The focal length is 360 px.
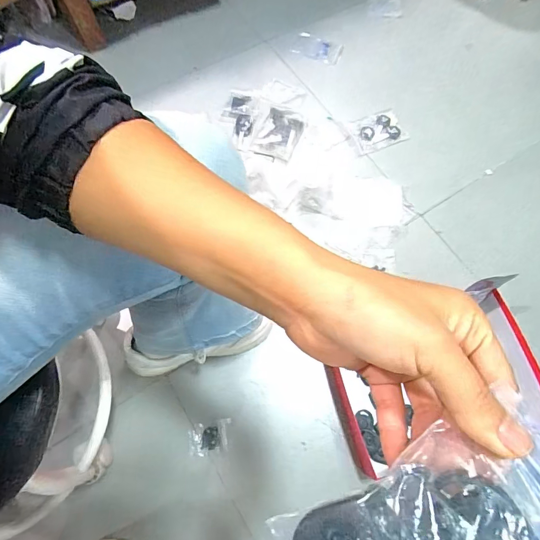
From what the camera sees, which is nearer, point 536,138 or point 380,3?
point 536,138

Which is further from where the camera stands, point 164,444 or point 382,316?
point 164,444

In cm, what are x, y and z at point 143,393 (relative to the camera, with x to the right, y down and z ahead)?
(-21.6, 21.0, 61.7)

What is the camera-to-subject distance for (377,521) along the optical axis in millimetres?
134

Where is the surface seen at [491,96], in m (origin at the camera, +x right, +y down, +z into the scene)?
(0.525, -0.411, 0.857)

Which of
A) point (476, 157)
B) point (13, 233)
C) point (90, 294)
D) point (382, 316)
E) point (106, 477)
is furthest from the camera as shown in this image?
point (476, 157)

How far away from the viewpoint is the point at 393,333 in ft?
0.473

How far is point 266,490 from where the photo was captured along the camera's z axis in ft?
1.870

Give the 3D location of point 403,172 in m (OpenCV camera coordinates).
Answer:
(0.292, -0.213, 0.793)

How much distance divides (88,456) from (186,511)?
17.8 cm

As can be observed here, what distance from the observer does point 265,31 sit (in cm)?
92.9

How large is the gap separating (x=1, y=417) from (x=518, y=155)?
1.034 m

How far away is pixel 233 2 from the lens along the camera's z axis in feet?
2.980

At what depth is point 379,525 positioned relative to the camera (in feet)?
0.438

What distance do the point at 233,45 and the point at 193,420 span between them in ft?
2.811

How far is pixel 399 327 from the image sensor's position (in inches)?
5.65

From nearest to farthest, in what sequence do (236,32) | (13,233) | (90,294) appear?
(13,233) → (90,294) → (236,32)

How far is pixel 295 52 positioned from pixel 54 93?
2.799ft

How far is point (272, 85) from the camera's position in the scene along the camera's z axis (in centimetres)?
87.1

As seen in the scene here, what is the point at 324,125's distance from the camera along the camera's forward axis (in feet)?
2.711

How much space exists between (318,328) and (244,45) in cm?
93.8

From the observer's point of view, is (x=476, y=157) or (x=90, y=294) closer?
(x=90, y=294)

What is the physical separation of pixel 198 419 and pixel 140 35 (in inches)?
34.78
